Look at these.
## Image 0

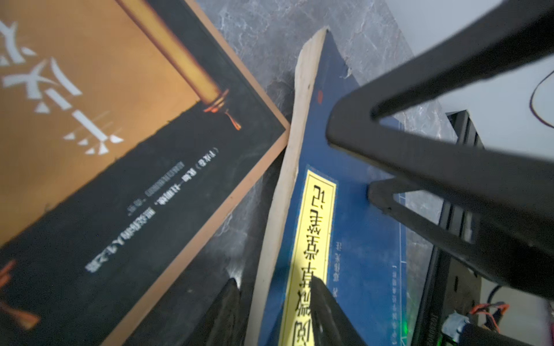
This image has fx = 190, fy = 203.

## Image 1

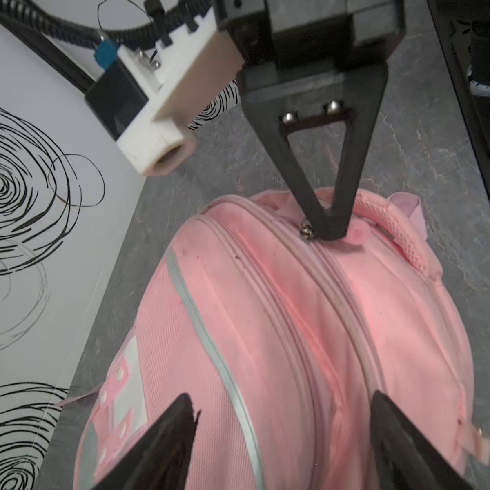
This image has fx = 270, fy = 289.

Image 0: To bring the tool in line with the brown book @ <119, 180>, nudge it left.
